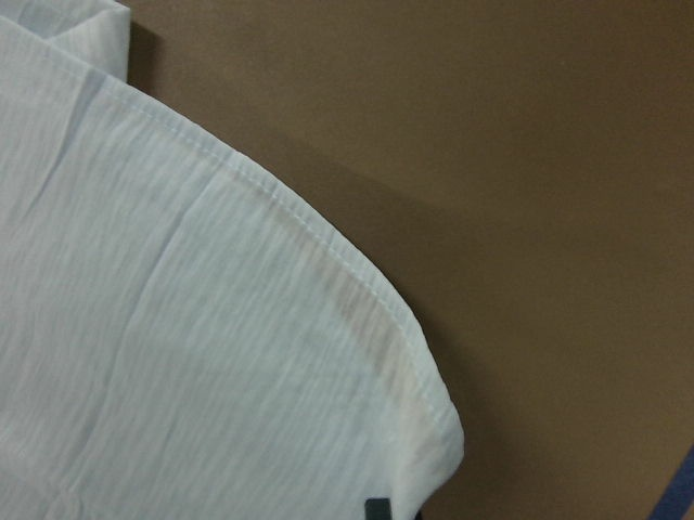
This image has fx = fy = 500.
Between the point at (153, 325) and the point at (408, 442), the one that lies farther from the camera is the point at (153, 325).
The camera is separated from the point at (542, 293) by 7.4 inches.
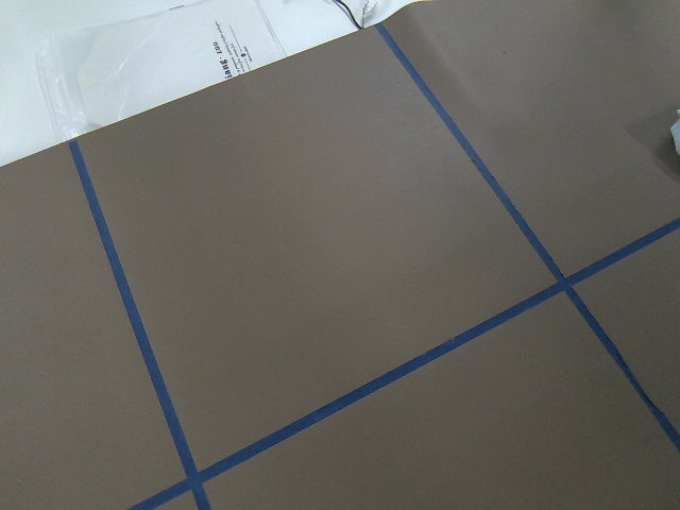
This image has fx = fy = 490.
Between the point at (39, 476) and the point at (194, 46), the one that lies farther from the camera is the point at (194, 46).
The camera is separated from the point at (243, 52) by 29.5 inches.
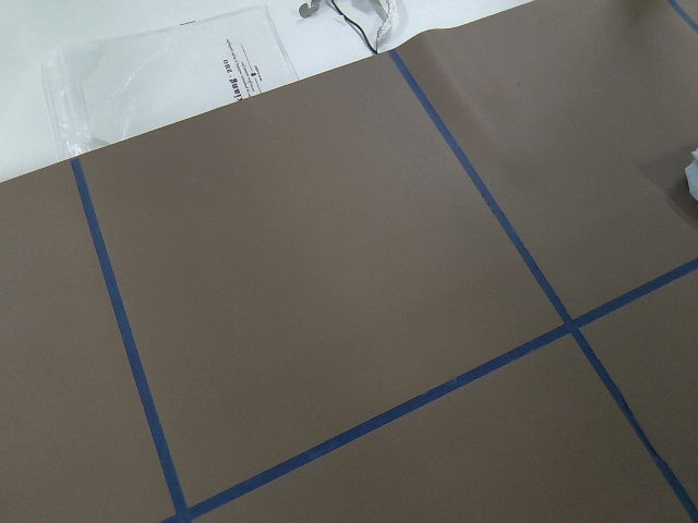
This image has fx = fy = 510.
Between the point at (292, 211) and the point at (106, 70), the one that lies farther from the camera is the point at (106, 70).
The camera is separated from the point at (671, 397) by 18.9 inches.
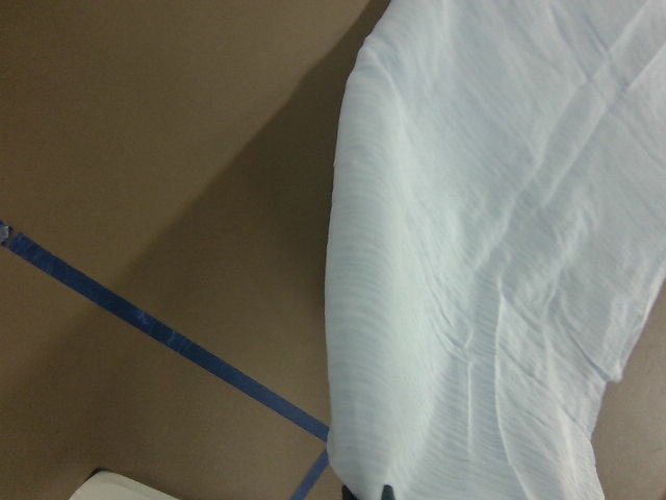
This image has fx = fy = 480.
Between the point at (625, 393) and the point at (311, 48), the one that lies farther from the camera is the point at (625, 393).
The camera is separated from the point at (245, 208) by 10.9 inches.
